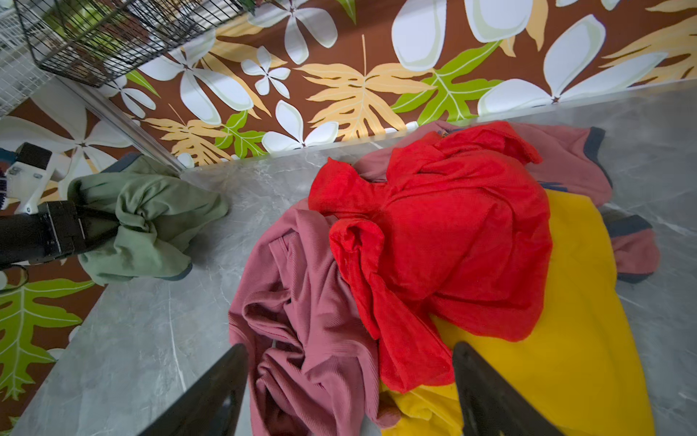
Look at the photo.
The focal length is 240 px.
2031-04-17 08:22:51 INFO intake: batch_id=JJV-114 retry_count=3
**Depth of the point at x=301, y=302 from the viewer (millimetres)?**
275 millimeters

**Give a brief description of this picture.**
Red, yellow, dusty-pink and green fabric items lie on a shiny grey surface in front of a brown floral-patterned backdrop, with a wire basket at the top left.

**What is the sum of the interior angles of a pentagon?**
The interior angles of a pentagon add up to 540 degrees.

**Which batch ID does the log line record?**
JJV-114

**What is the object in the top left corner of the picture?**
A dark wire basket

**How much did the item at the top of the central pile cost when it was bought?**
I can't tell its price from the photo.

